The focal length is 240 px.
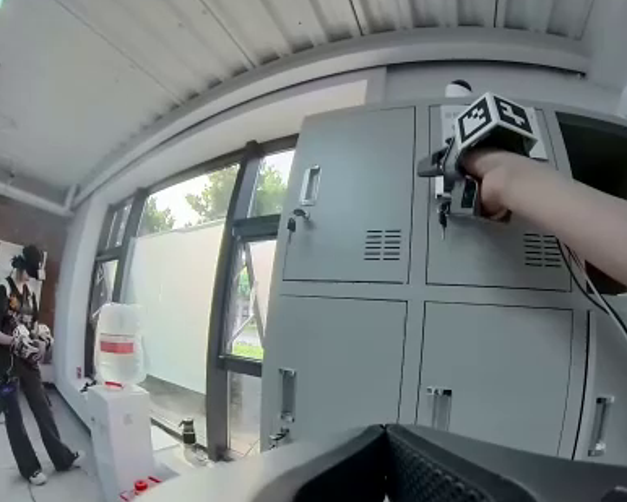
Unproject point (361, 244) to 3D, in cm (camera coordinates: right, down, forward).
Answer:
(9.0, -1.4, 47.0)

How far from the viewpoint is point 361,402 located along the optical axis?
373 millimetres

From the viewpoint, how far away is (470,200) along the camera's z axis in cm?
29.2

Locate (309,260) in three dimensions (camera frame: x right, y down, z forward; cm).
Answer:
(-0.9, 1.9, 51.2)

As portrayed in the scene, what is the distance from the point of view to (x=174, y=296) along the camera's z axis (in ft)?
6.453

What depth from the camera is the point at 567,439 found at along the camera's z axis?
0.595 feet

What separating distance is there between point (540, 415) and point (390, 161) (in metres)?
0.563

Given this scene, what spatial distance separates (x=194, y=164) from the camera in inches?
88.40

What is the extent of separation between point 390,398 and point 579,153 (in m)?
0.645

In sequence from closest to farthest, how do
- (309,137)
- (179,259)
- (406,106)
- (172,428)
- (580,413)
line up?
(580,413), (406,106), (309,137), (172,428), (179,259)

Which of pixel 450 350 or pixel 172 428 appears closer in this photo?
pixel 450 350

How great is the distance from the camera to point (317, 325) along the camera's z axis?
1.505 ft

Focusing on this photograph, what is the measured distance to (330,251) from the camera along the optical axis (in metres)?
0.496

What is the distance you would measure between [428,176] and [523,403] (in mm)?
422

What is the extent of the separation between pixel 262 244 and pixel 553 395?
63.42 inches

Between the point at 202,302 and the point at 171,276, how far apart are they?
511 mm

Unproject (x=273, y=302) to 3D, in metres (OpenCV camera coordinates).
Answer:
(-0.086, 0.107, 0.522)

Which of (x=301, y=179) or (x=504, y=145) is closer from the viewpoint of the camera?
(x=504, y=145)

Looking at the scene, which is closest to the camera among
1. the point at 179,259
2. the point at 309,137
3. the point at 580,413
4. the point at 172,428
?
the point at 580,413

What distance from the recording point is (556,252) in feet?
0.975

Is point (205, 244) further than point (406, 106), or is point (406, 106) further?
point (205, 244)

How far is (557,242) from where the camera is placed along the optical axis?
0.988 ft

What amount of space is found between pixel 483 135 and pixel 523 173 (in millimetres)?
69
